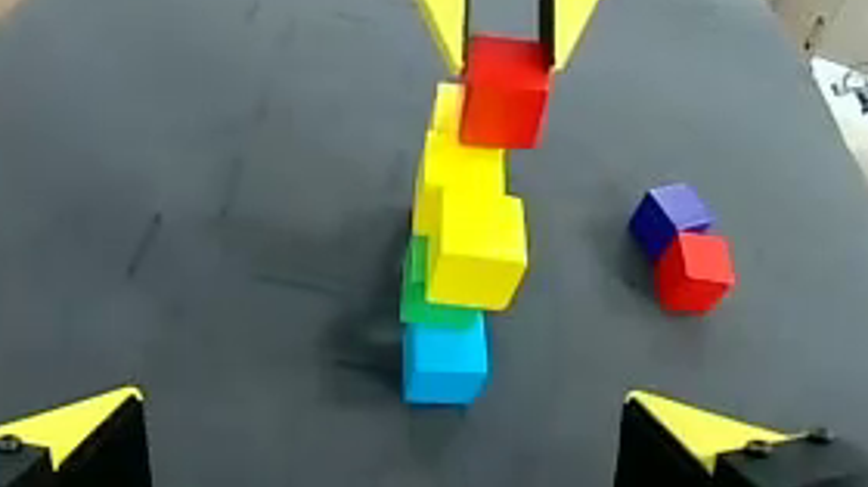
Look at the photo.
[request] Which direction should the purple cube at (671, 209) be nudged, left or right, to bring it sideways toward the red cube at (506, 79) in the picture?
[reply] left
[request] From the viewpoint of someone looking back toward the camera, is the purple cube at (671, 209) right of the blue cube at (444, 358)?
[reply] no
